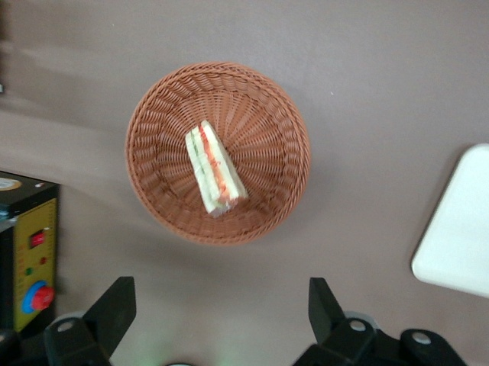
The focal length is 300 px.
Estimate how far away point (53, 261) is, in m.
0.577
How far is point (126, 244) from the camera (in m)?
0.581
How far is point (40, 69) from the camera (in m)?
0.494
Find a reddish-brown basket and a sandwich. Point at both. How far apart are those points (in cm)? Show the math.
Reddish-brown basket: pixel (255, 118), depth ≈ 48.7 cm
Sandwich: pixel (223, 191), depth ≈ 41.6 cm
Difference across the image ≈ 12.7 cm
Depth difference = 48.7 − 41.6 = 7.1 cm
Total distance = √(difference across the image² + depth difference²) = √(12.7² + 7.1²) = 14.5 cm
